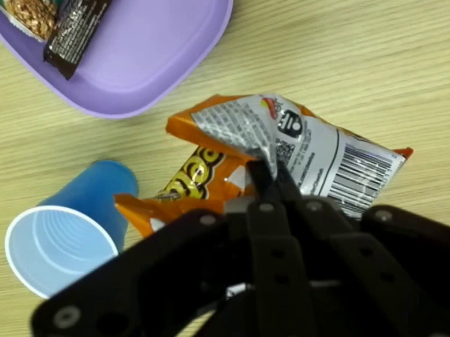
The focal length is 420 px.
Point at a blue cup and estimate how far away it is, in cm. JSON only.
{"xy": [66, 233], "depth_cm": 38.5}
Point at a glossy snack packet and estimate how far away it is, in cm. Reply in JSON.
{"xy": [251, 127], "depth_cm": 17.3}
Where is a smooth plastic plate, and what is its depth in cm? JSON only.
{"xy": [164, 23], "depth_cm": 36.4}
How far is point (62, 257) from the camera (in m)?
0.38
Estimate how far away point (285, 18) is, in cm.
34.8
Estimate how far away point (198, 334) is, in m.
0.09
